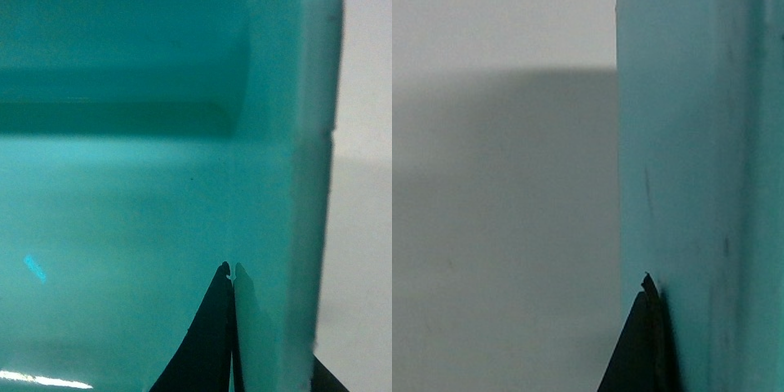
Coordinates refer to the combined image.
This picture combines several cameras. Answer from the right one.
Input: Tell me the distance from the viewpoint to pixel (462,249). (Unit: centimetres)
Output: 21.1cm
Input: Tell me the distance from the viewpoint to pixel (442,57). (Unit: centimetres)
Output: 20.6cm
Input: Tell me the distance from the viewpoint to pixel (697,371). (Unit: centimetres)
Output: 7.7cm
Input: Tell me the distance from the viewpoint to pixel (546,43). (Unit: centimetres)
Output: 20.7cm
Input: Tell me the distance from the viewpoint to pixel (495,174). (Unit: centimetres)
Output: 21.0cm
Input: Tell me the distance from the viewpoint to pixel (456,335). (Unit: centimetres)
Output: 21.4cm
